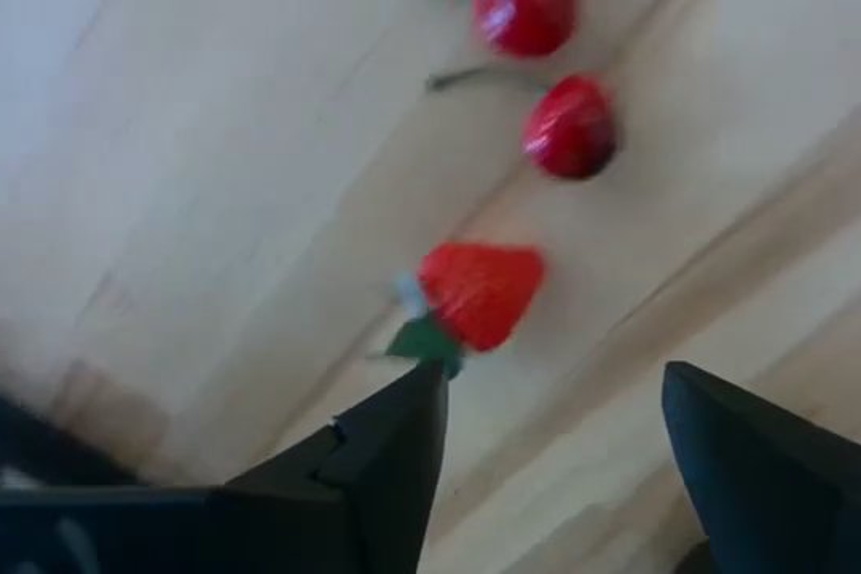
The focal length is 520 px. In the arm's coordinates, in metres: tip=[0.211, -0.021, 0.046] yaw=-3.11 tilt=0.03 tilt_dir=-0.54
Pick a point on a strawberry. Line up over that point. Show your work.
Strawberry: at (479, 295)
Going straight down, the gripper lands at: (548, 302)
Error right in the image ≈ -0.019 m
Error up in the image ≈ 0.012 m
Image right, in the arm's axes = (cos(yaw), sin(yaw)) = (cos(-3.11), sin(-3.11)) = (-1.000, -0.032)
Image up, in the arm's axes = (-sin(yaw), cos(yaw)) = (0.032, -1.000)
Move = error right × image right + error up × image up = -0.019 × (-1.000, -0.032) + 0.012 × (0.032, -1.000) = (0.019, -0.011) m
New position = tip + move = (0.211, -0.021) + (0.019, -0.011) = (0.230, -0.032) m
Length of the move = √(0.019² + (-0.011)²) = 0.022 m
Lined up already (within 0.02 m)? 0.022 ≥ 0.02, so no
